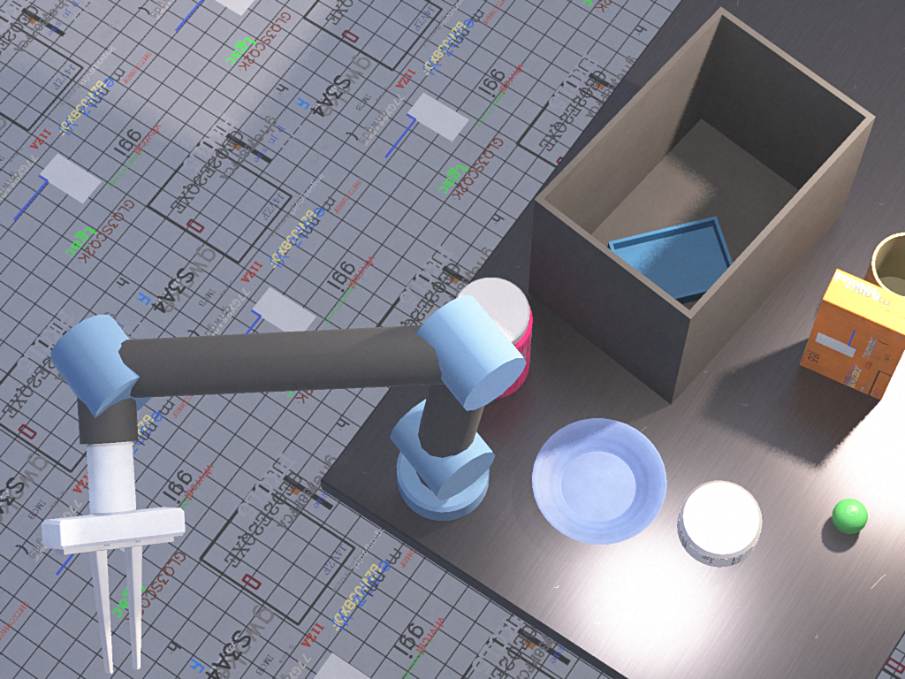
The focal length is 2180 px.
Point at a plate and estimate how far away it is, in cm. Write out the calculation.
Position in the image: (599, 481)
Edge pixels: (532, 481), (665, 481)
Apparent size = 665 − 532 = 133 px
Physical size ≈ 13.9 cm
Depth = focal length × physical size / apparent size = 2180 × 13.9 / 133 = 227.8 cm
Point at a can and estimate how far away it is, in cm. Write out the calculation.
Position in the image: (719, 523)
Edge pixels: (719, 481), (719, 566)
Apparent size = 566 − 481 = 85 px
Physical size ≈ 8.8 cm
Depth = focal length × physical size / apparent size = 2180 × 8.8 / 85 = 225.7 cm
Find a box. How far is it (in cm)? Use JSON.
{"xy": [857, 335], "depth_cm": 222.6}
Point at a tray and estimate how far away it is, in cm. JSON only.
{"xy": [679, 257], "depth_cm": 239.3}
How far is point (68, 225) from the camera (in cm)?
319.9
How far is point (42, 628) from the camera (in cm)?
295.0
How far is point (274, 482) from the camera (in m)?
3.034
